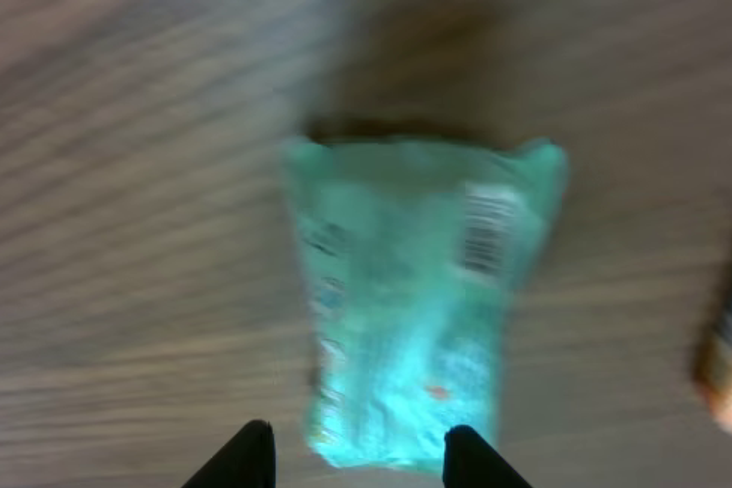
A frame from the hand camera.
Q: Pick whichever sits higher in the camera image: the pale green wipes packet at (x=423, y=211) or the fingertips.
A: In the camera image, the pale green wipes packet at (x=423, y=211) appears higher than the fingertips.
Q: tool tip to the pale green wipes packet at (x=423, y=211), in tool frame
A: Head 17 millimeters to the right, 28 millimeters up and 63 millimeters forward.
